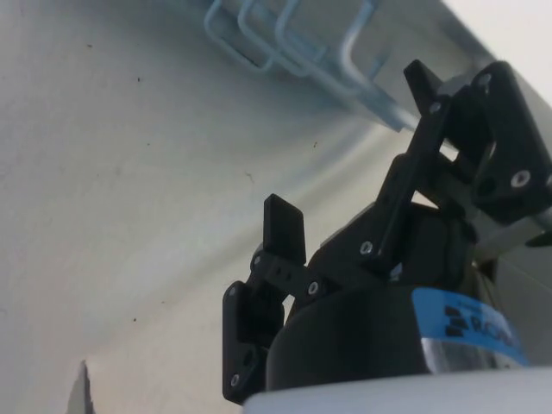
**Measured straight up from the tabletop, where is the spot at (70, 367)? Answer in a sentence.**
Measured up from the tabletop, the spot at (70, 367) is at 0.0 centimeters.

